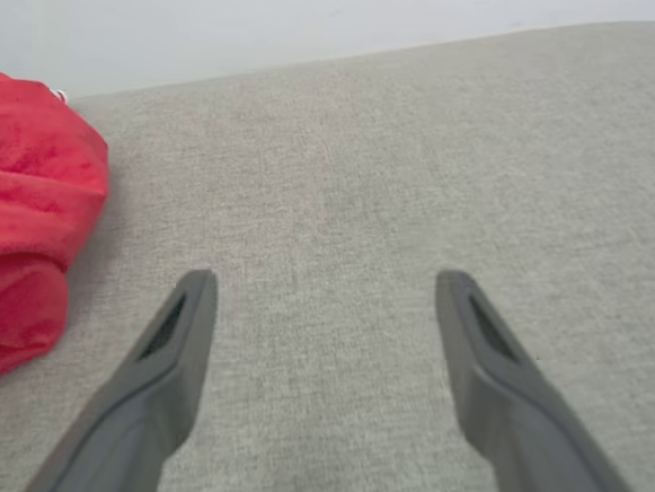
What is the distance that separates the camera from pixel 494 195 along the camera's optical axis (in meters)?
0.228

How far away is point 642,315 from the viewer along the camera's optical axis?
0.582 feet

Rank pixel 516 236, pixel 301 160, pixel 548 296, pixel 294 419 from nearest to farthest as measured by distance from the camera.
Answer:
1. pixel 294 419
2. pixel 548 296
3. pixel 516 236
4. pixel 301 160

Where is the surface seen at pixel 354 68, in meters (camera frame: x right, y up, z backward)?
(0.017, 0.117, -0.362)

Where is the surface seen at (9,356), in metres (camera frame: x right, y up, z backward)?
(-0.103, -0.036, -0.175)

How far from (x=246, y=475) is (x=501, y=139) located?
191mm

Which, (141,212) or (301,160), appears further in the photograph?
(301,160)

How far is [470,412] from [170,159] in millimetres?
229

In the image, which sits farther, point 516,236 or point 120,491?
point 516,236

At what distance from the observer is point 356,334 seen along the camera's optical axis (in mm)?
179

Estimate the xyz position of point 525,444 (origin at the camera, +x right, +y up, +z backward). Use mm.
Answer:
(26, -26, -73)

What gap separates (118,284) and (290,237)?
2.65 inches

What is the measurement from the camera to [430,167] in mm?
248

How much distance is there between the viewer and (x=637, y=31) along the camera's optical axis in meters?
0.378

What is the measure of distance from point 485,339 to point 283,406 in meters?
0.088

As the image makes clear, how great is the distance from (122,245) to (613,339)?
18.3 cm

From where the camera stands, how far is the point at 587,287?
7.39 inches

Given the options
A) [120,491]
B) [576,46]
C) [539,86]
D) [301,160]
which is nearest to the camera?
[120,491]

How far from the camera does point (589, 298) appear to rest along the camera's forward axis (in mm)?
184

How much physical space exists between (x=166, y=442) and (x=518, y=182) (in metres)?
0.194

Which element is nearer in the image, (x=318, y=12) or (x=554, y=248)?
(x=554, y=248)

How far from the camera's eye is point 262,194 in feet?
0.799

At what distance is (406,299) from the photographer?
18.9cm
